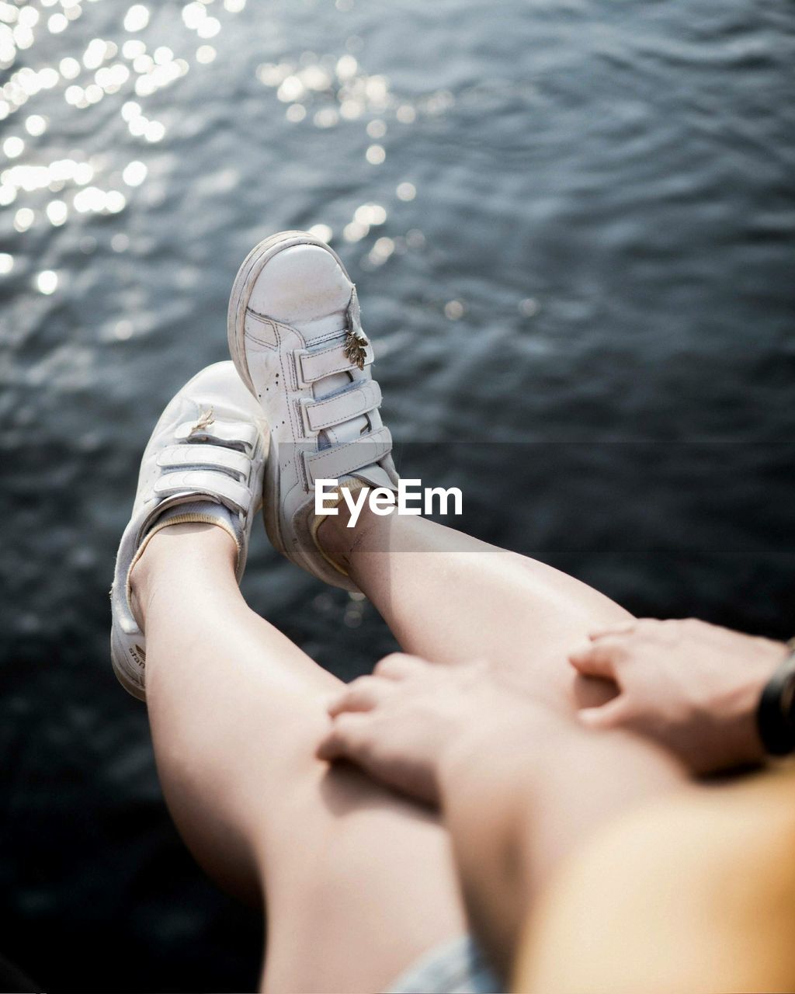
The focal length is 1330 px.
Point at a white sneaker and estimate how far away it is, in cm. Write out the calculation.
Position in the image: (308, 387)
Edge pixels: (287, 231), (332, 584)
Apparent span = √((332 - 287)² + (584 - 231)²) = 356 px
Actual span ≈ 24.0 cm
Distance = focal length × actual span / apparent span = 1330 × 24.0 / 356 = 89.7 cm
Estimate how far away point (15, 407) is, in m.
1.05
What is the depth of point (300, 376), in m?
0.90
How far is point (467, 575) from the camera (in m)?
0.75
